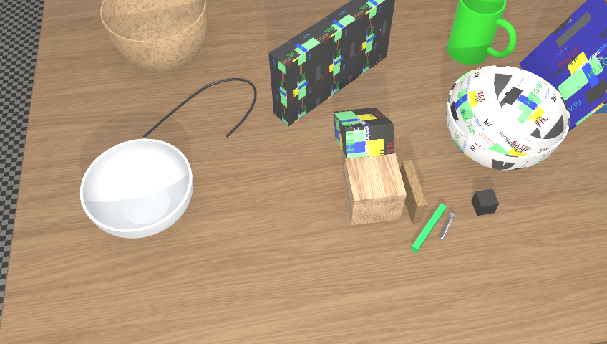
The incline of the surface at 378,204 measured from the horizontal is 90 degrees.
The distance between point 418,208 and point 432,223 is 0.036 meters.
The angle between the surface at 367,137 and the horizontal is 52 degrees.
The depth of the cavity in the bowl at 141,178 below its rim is 0.050 meters.
